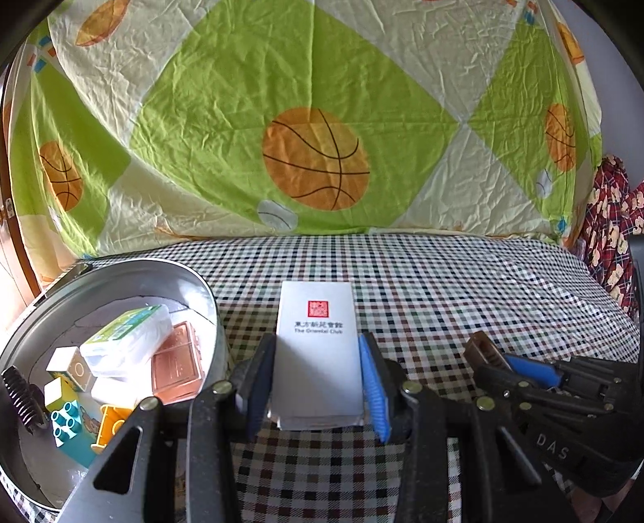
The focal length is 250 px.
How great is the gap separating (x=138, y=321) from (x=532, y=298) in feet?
1.450

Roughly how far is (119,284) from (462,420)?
1.068 ft

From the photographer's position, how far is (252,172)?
1.115 feet

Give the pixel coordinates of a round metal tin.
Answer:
(211, 299)

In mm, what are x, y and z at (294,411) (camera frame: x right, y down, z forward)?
(-11, 62, 90)

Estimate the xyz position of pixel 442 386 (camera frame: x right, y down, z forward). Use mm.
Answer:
(96, 97, 164)

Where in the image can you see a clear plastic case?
(127,340)

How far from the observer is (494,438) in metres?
0.045

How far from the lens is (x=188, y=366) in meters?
0.154

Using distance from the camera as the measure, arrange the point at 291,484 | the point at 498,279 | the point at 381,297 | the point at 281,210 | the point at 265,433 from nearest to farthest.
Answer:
the point at 291,484 < the point at 265,433 < the point at 381,297 < the point at 498,279 < the point at 281,210

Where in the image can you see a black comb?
(20, 400)

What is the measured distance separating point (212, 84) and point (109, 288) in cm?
29.8

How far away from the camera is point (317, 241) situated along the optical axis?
40.6cm

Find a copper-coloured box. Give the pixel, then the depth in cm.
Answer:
[178, 367], 15.2 cm

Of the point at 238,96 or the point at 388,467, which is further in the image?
the point at 238,96

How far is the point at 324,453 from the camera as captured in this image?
123mm

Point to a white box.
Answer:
(318, 352)

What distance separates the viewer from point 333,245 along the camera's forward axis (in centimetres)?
39.0

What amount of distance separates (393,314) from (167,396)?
218mm

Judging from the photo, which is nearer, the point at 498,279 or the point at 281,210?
the point at 498,279

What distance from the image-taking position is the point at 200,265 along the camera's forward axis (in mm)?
340

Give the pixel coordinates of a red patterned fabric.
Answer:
[611,225]

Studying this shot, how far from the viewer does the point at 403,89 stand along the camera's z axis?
290mm
